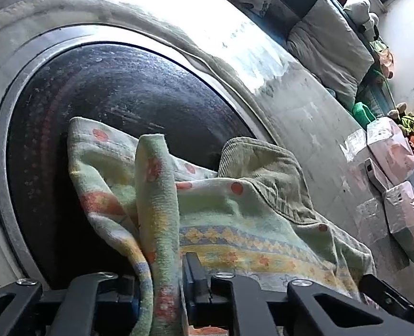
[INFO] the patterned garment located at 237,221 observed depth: 0.203m
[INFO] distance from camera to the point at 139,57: 0.252m
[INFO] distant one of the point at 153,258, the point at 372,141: The point at 372,141
